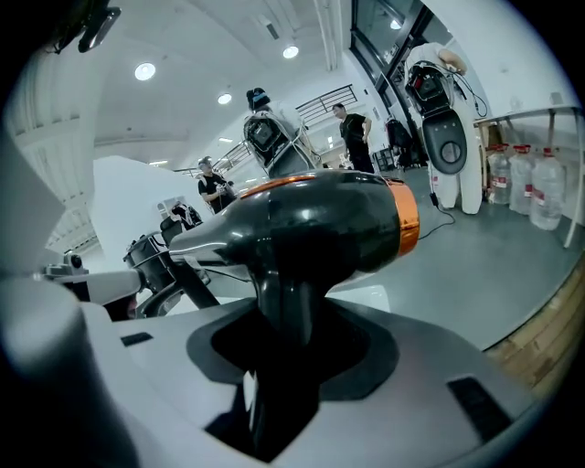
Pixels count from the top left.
what is distance of pixel (394, 207) to the camera
Reply in plain English. The distance from the camera to pixel (394, 207) is 0.3 ft.
what is distance of pixel (191, 226) to the camera
Reply in plain English. The distance from the camera to pixel (191, 226) is 9.5 ft.
what is distance of pixel (207, 118) to the camera
Reply in plain English. The distance from the camera to pixel (207, 118) is 15.7 ft.
what is distance of pixel (377, 164) to the camera
Reply in plain English. The distance from the camera to pixel (377, 164) is 14.5 ft.
what is distance of pixel (315, 130) to the camera
Reply in plain English. The distance from the camera to pixel (315, 130) is 15.9 ft.
what is distance of pixel (235, 126) to the camera
Reply in plain English. The distance from the camera to pixel (235, 126) is 18.3 ft.
Estimate the distance between the camera and pixel (406, 165). Reply in plain English. From the viewpoint of this photo, pixel (406, 165) is 10.1 ft away.
Calculate the distance from pixel (406, 165) to pixel (235, 126). Reply in plain English. The direct distance between pixel (406, 165) and pixel (235, 126) works out to 24.4 ft.
